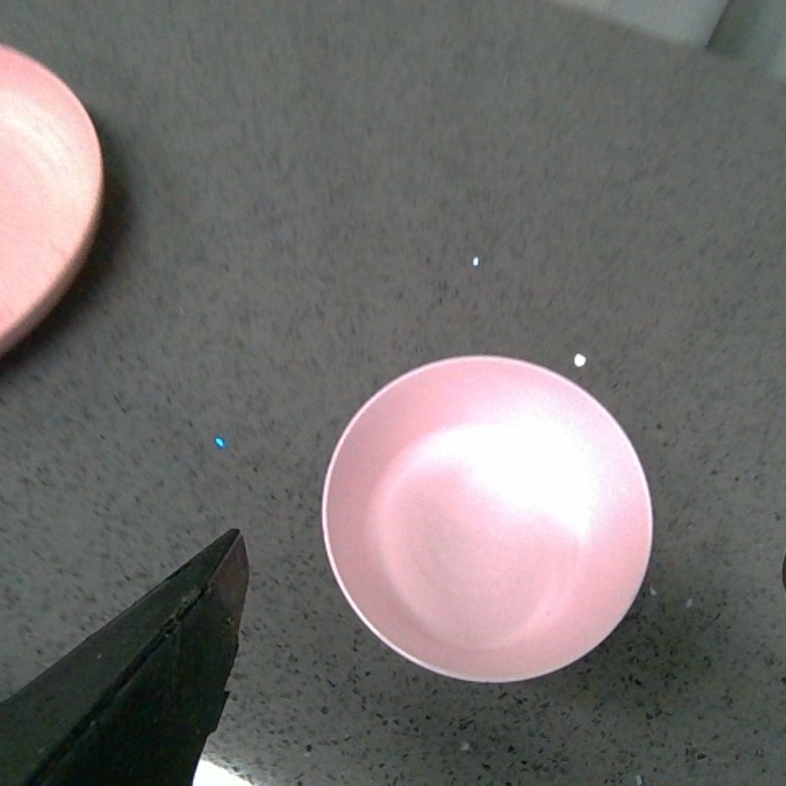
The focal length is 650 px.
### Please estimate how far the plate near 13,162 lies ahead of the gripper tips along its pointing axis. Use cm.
27.8

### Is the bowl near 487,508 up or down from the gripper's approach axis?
down

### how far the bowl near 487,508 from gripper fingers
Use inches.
7.0

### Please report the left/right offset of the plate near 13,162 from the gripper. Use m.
left by 0.237

